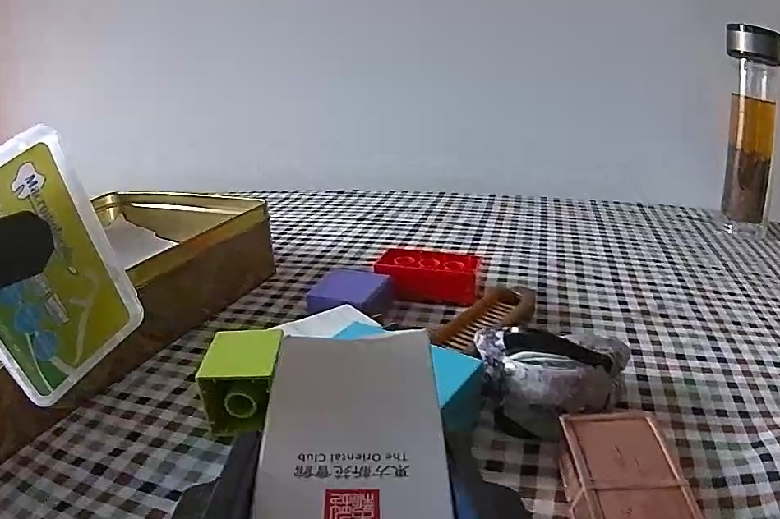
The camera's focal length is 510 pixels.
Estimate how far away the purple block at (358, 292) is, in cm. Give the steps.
True size ~ 4.8 cm
Opposite edges: (310, 290), (394, 295)
Size in pixels = sqrt((394 - 310)**2 + (295 - 290)**2) = 84 px
Depth = focal length * true size / size in pixels = 510 * 4.8 / 84 = 29.1 cm
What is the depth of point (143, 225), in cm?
42.9
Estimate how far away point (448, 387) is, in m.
0.176
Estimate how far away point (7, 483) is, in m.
0.174
